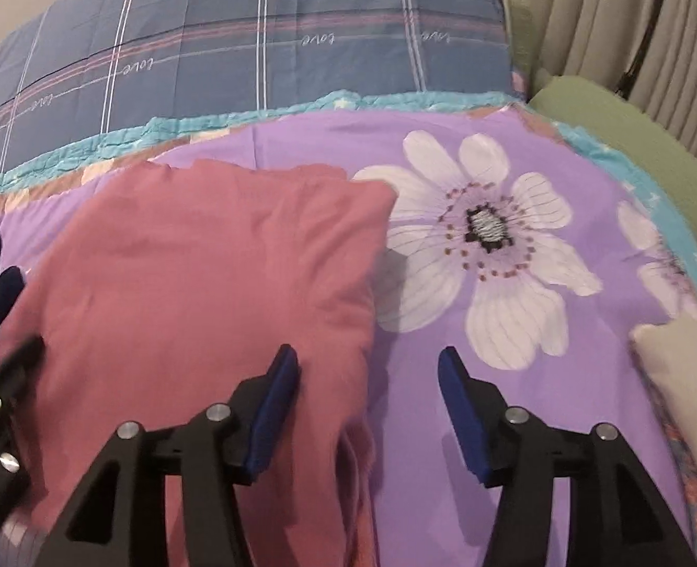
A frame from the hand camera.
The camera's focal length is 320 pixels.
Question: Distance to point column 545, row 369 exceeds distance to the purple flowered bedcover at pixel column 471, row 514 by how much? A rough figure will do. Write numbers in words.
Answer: seven centimetres

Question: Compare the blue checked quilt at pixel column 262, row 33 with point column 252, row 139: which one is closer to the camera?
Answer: point column 252, row 139

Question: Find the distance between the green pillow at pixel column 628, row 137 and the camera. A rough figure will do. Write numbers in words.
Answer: forty centimetres

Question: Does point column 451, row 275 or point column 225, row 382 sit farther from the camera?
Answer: point column 451, row 275

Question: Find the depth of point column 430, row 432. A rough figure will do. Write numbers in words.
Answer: fourteen centimetres

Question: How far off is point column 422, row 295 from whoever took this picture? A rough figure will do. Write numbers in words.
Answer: twenty-one centimetres

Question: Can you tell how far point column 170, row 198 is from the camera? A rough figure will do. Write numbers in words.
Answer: twenty centimetres

